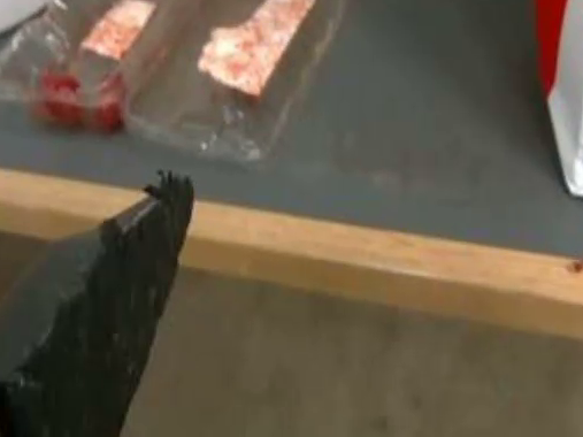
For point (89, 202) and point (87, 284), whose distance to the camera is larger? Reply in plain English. Point (89, 202) is further.
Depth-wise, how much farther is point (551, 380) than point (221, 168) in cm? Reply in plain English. Looks like 68.3 centimetres.
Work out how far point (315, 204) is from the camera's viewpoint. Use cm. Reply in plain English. Maybe 33.2 centimetres.
